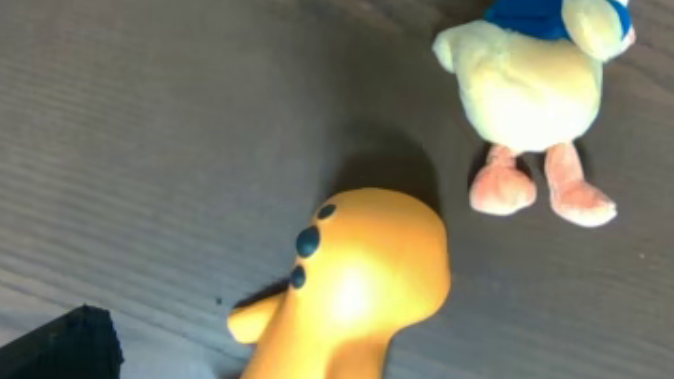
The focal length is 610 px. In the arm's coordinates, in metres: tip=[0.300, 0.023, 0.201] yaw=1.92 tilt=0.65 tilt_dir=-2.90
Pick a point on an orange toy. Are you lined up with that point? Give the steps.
Orange toy: pixel (338, 334)
Going straight down, the gripper lands at: (364, 280)
Gap right in the image ~ -0.010 m
Gap up in the image ~ -0.021 m
Image right, in the arm's axes = (cos(yaw), sin(yaw)) = (cos(1.92), sin(1.92)) = (-0.342, 0.940)
Image up, in the arm's axes = (-sin(yaw), cos(yaw)) = (-0.940, -0.342)
Move = gap right * image right + gap up * image up = -0.010 * (-0.342, 0.940) + (-0.021) * (-0.940, -0.342) = (0.023, -0.002) m
Goal = tip + move = (0.300, 0.023) + (0.023, -0.002) = (0.323, 0.021) m
Length of the move = sqrt(0.023**2 + (-0.002)**2) = 0.023 m
Lined up (within 0.02 m)? 0.023 >= 0.02, so no
